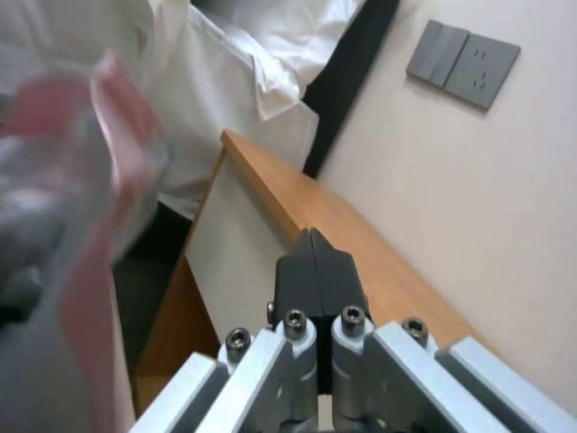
How far is point (349, 56) from point (516, 171), in m? Answer in a sentence.
The distance separating point (349, 56) and point (516, 171) is roughly 0.357 m.
Estimate the camera's range to point (101, 37). Use m. Answer in a sentence.
Point (101, 37) appears at a camera distance of 0.309 m.
Estimate the camera's range to point (168, 84). Use m. Answer in a sentence.
As far as I can tell, point (168, 84) is 0.415 m from the camera.
Estimate how far from the lens point (271, 218) is. Use m. Answer in a sentence.
The distance between the lens and point (271, 218) is 0.334 m.
Compare the depth of point (516, 171) and point (349, 56); which is closer to the camera? Answer in a sentence.
Depth-wise, of point (516, 171) and point (349, 56), the nearer is point (516, 171).
How much distance separates the camera from point (312, 109), in m? Answer in a sentence.
The camera sees point (312, 109) at a depth of 0.662 m.
what depth is point (383, 63) at
Use m. Answer in a sentence.
Point (383, 63) lies at roughly 0.649 m from the camera.
Please estimate how far point (312, 109) lies from point (383, 63). Use m. Answer in a sentence.
The Euclidean distance from point (312, 109) to point (383, 63) measures 0.176 m.
